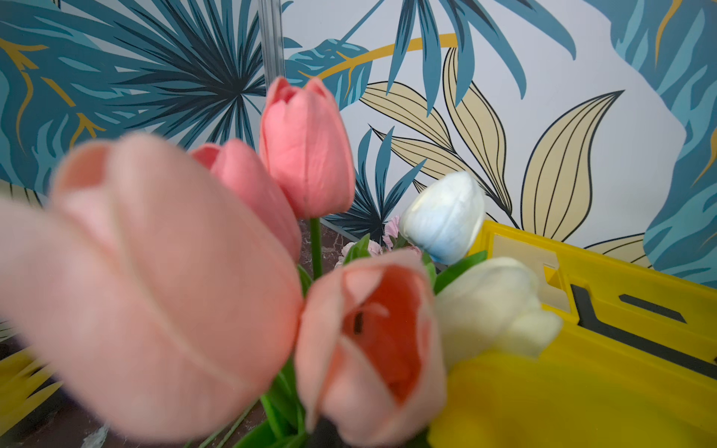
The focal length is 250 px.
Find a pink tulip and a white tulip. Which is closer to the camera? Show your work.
Pink tulip: pixel (359, 391), depth ≈ 5.0 cm
White tulip: pixel (441, 221), depth ≈ 11.0 cm
Compare the depths: 5.0 < 11.0
Answer: pink tulip
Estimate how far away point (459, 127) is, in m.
0.397
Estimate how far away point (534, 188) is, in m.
0.366
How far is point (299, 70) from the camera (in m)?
0.549
